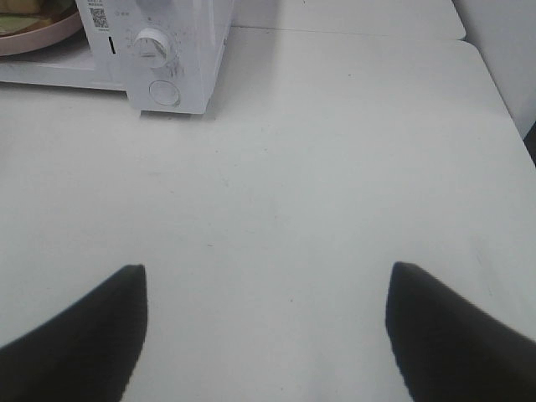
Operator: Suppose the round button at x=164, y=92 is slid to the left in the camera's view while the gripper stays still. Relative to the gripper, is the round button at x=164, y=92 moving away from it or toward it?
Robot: Away from it.
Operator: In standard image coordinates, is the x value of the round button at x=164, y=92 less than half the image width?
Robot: Yes.
